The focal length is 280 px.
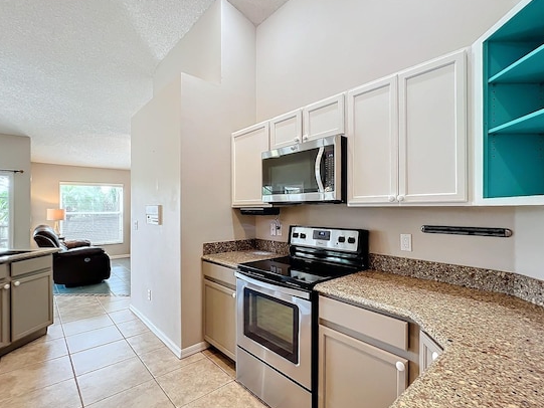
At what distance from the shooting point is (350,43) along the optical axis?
87.3 inches

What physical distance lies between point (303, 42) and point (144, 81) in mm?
2544

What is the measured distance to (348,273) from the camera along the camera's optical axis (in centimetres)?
182

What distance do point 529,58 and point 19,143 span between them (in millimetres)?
7529

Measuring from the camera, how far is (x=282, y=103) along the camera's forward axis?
281 cm

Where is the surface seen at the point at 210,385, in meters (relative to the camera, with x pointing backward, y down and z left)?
(-2.11, 1.37, 0.46)

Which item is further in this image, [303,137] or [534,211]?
[303,137]

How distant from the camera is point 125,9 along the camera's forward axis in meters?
2.77

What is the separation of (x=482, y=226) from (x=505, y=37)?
0.92 meters

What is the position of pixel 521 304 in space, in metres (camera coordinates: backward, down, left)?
(-1.23, 0.47, -1.16)

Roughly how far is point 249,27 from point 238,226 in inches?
86.3

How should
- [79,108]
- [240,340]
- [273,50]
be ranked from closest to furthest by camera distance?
[240,340] < [273,50] < [79,108]

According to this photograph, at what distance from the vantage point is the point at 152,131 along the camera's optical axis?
3.06m

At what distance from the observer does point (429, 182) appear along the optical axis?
148cm

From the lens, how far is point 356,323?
137 cm

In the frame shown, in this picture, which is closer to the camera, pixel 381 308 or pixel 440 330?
pixel 440 330

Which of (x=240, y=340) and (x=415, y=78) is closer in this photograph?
(x=415, y=78)

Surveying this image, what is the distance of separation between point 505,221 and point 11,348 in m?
4.09

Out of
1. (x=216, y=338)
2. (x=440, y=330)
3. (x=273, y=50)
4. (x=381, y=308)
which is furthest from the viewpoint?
(x=273, y=50)

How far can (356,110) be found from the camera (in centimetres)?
182

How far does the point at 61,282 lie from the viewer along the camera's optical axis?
197 inches

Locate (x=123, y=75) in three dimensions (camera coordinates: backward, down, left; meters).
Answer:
(-3.85, -1.69, 1.96)

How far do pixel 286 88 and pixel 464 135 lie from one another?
1834mm
